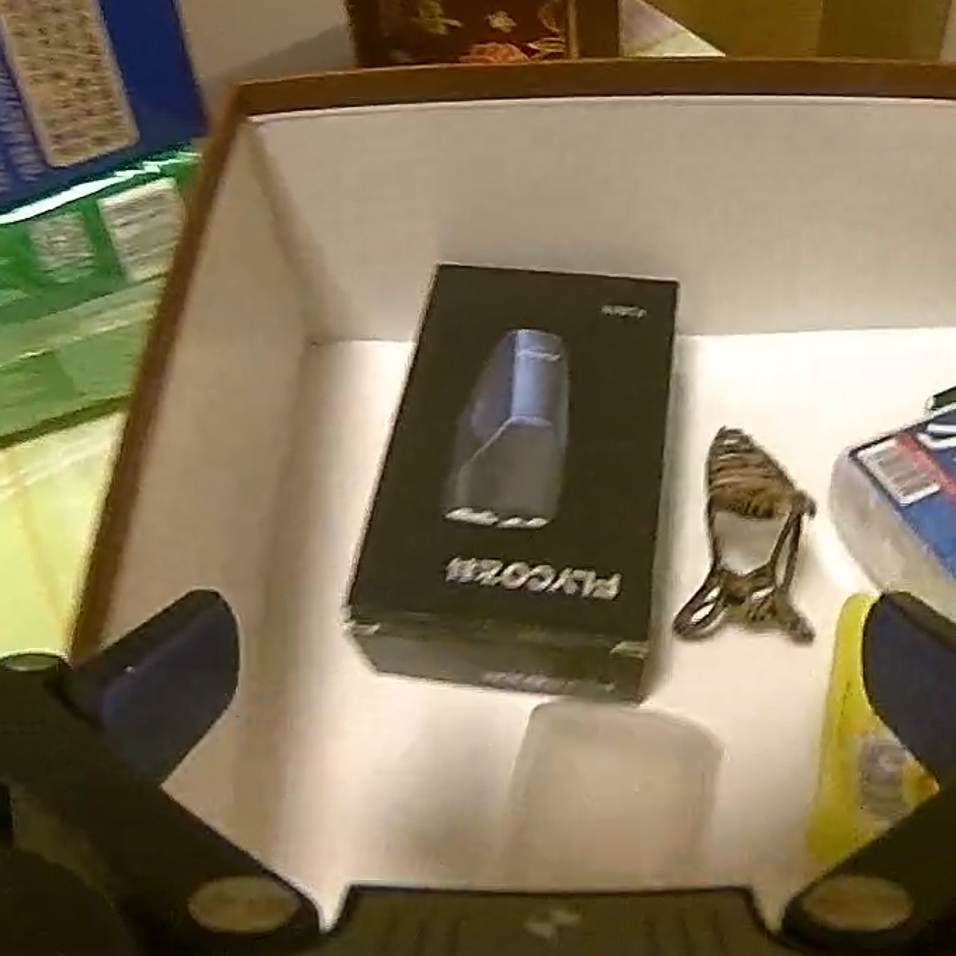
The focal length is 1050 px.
Prompt: Measure the width of the black carton from the image. A rough figure will do. Write numbers in words.
Response: eight centimetres

